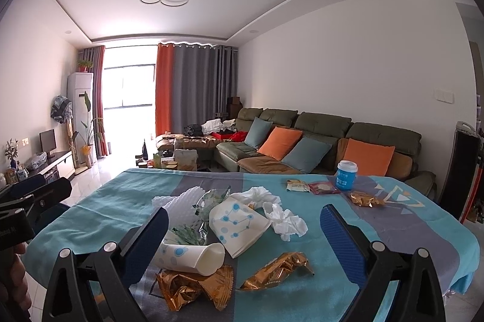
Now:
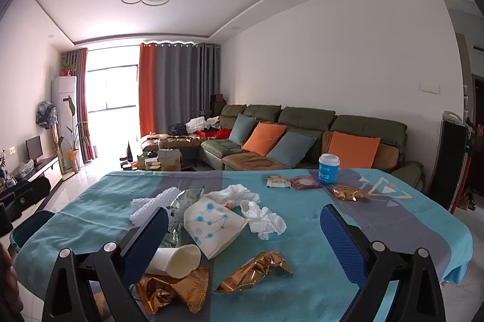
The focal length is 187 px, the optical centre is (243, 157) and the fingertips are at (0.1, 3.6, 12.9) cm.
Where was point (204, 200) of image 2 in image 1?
[230, 200]
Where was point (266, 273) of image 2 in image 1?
[290, 272]
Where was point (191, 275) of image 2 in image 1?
[217, 273]
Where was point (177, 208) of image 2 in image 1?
[202, 207]
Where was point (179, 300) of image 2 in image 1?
[206, 297]
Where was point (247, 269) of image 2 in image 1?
[271, 269]
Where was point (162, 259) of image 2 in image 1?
[192, 256]
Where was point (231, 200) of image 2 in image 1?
[253, 201]
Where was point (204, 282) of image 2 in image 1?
[229, 280]
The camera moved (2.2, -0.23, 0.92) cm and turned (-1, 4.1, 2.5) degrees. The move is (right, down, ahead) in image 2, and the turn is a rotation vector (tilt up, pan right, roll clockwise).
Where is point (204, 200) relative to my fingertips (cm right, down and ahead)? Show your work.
Same point in image 1: (230, 200)
Lens distortion: too large to triangulate
Estimated depth ≈ 28.0 cm
Right of the camera ≈ -6.1 cm
Down from the camera ≈ 6.7 cm
Offset = (right, down, depth) − fingertips = (-6.1, 6.7, 28.0) − (0.1, 3.6, 12.9) = (-6.2, 3.1, 15.1) cm
Would closing now pinch that exact spot? no
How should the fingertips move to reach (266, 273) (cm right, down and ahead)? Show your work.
Same point in image 1: (290, 272)
Lens distortion: too large to triangulate
Estimated depth ≈ 20.8 cm
Right of the camera ≈ 2.9 cm
Down from the camera ≈ 15.2 cm
Offset = (right, down, depth) − fingertips = (2.9, 15.2, 20.8) − (0.1, 3.6, 12.9) = (2.8, 11.6, 7.9) cm
Would closing now pinch that exact spot? no
